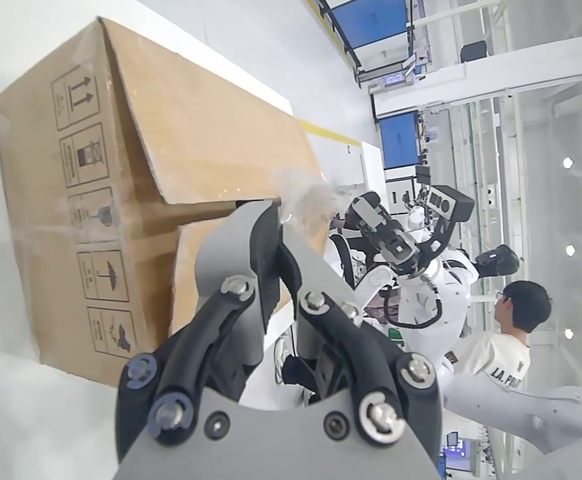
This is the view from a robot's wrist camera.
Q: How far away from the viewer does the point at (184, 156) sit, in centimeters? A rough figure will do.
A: 17cm
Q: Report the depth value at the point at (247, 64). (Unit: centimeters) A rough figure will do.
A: 171cm
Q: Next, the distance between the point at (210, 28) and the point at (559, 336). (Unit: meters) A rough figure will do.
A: 10.05m
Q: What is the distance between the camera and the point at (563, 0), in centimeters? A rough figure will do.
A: 538cm
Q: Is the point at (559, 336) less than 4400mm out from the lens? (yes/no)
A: no
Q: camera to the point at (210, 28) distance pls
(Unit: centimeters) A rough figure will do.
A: 139cm
